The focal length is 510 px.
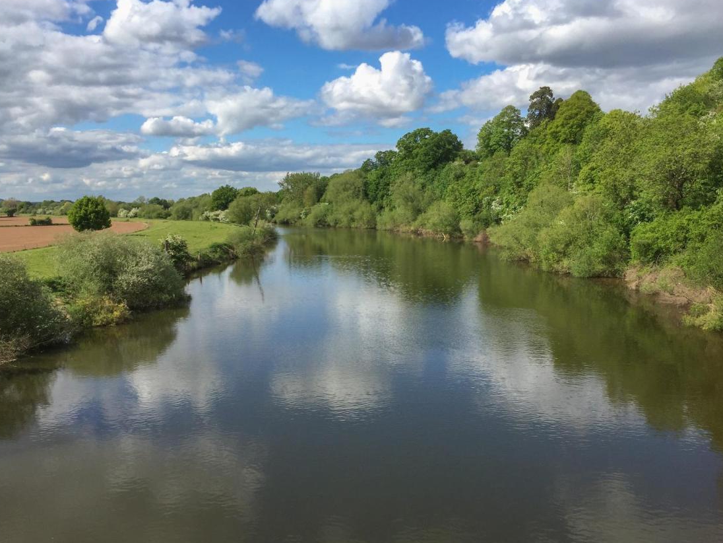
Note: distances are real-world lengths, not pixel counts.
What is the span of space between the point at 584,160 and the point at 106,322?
4902 centimetres

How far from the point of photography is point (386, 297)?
3778 centimetres

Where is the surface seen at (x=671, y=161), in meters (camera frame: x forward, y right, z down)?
(33.17, 20.14, -7.13)

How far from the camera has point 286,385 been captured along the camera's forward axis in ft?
68.3

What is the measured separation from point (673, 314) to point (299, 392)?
25.1 meters

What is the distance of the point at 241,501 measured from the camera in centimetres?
1317

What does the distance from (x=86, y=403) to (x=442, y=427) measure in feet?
44.1

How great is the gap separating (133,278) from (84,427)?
51.4 ft

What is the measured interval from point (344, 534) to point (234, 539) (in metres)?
2.56

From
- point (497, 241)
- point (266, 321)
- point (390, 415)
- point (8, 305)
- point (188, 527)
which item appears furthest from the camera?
point (497, 241)

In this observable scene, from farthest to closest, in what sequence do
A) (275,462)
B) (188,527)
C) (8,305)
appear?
(8,305), (275,462), (188,527)

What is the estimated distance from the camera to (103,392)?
67.6 feet

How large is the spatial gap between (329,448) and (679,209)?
31527 millimetres

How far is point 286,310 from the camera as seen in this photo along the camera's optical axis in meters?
34.3

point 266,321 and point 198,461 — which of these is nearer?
point 198,461

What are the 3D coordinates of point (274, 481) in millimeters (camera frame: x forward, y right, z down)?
(14066, -2410, 5791)

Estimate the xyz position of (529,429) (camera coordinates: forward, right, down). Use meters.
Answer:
(16.87, 5.58, 5.25)

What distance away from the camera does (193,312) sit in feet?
112

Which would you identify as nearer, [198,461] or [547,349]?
[198,461]

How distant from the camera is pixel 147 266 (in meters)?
32.2

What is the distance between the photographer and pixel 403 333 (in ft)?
92.2

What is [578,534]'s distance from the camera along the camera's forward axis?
11947 mm

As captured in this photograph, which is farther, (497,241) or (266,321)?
(497,241)
